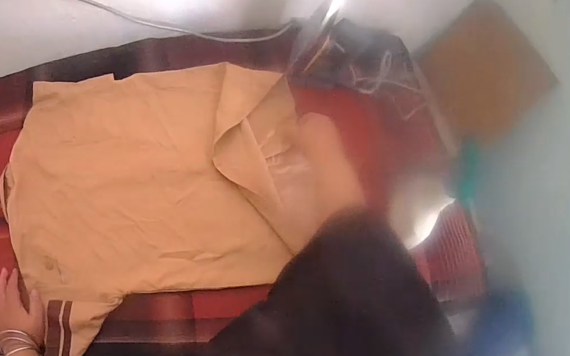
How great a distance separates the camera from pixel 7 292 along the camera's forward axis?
0.400m

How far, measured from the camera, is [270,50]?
2.236 feet

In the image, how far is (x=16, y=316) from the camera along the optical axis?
380 mm

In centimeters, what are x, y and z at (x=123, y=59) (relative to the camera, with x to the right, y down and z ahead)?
(-30.1, -25.1, 62.3)

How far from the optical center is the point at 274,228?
54.3cm

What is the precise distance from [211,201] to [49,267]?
0.279 m

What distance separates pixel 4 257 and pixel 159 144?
0.333 meters

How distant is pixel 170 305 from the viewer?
467mm

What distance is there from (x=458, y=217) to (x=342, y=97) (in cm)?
31.3

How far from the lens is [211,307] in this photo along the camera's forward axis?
1.580 ft

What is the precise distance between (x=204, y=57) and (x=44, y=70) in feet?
1.128

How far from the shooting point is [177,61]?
0.631m

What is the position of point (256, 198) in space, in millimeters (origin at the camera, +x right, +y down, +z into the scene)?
(-45, 33, 551)

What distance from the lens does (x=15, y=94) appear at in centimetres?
56.3

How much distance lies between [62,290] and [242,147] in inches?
14.58

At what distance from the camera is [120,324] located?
0.435 metres

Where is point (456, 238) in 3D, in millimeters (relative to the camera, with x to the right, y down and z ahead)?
(330, 91, 596)
